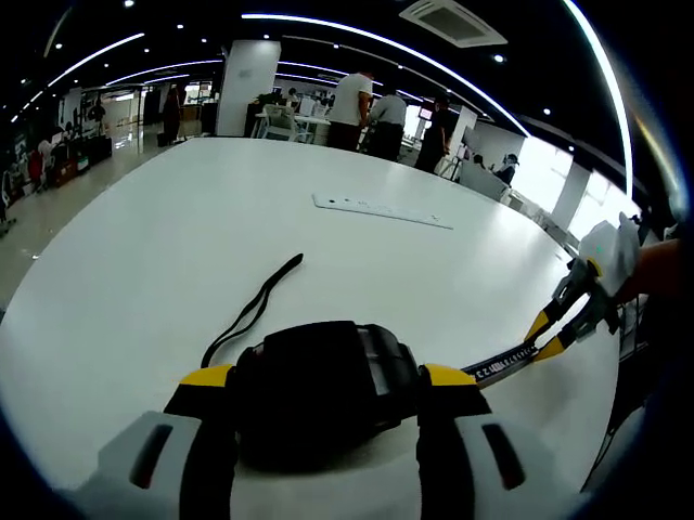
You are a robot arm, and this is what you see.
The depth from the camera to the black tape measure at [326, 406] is 0.062 m.
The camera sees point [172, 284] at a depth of 0.167 m.
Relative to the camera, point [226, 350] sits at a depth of 0.139 m.
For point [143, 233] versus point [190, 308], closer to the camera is point [190, 308].
